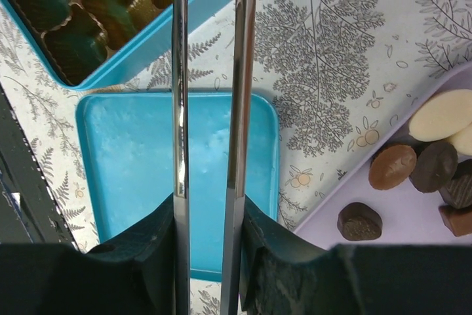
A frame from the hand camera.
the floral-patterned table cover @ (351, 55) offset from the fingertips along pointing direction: 0.10 m.
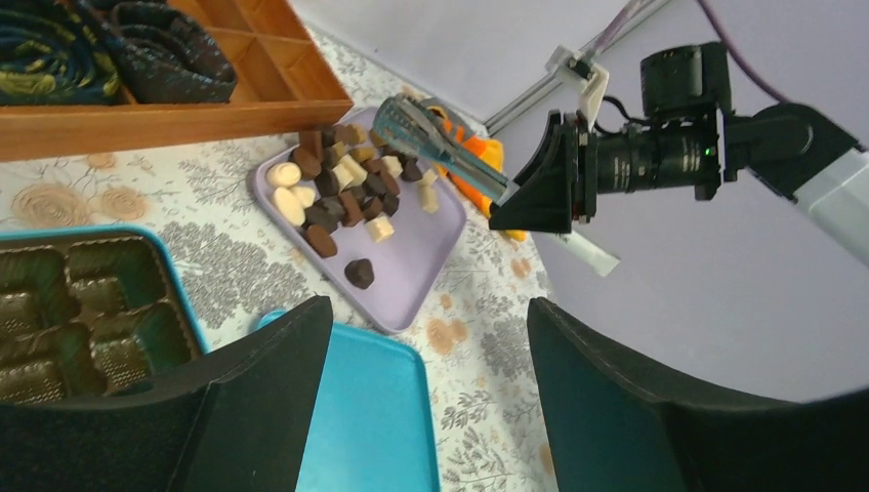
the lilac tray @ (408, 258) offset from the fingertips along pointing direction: 0.26 m.
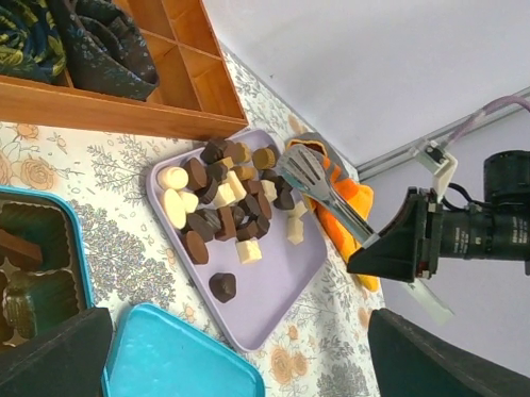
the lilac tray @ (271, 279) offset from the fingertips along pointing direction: 0.27 m.
